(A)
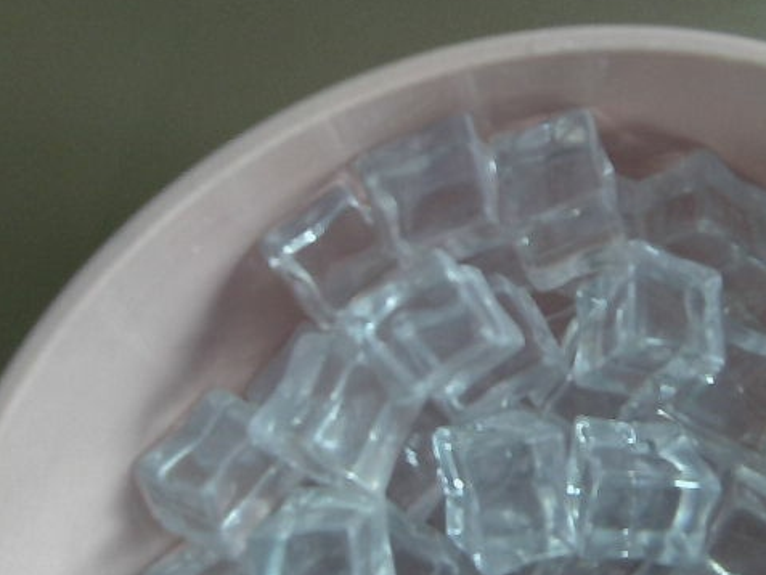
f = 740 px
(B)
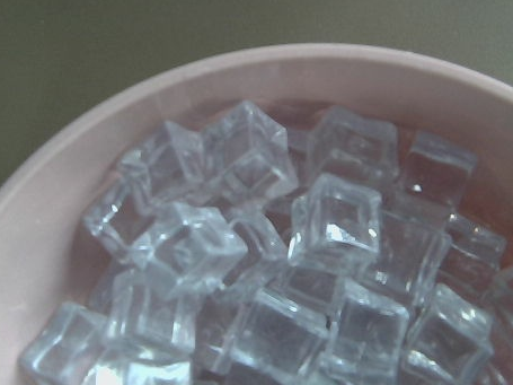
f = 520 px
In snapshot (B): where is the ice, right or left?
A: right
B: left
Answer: A: right
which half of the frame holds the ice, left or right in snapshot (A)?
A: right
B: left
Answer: B: left
